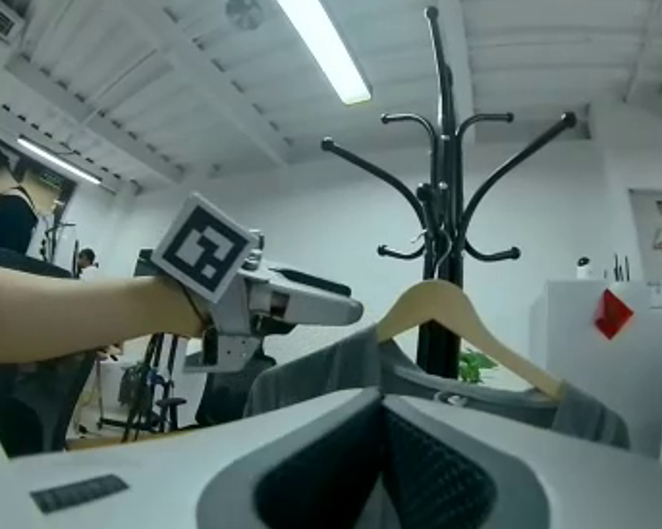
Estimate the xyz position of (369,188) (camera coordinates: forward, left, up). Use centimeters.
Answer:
(207.5, -27.7, 56.3)

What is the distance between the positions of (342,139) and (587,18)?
1934 mm

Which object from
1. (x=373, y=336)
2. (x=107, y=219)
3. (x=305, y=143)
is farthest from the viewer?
(x=107, y=219)

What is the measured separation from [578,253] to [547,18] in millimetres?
1317

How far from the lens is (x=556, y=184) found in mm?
1447

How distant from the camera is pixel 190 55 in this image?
160.7cm

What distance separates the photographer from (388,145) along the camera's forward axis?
6.953 ft

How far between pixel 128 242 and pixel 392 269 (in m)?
3.598

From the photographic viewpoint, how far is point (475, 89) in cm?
154.1

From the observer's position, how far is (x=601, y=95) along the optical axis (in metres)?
1.199

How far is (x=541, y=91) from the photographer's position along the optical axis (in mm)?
1374

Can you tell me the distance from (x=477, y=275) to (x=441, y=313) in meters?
1.451

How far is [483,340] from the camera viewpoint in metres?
0.259

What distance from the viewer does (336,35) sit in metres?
1.085

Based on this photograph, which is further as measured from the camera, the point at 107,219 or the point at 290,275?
the point at 107,219

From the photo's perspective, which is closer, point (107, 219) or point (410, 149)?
point (410, 149)

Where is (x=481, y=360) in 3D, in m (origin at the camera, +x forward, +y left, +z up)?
(0.826, -0.474, -0.313)

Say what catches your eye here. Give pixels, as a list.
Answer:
- rack [437, 186]
- hanger [437, 309]
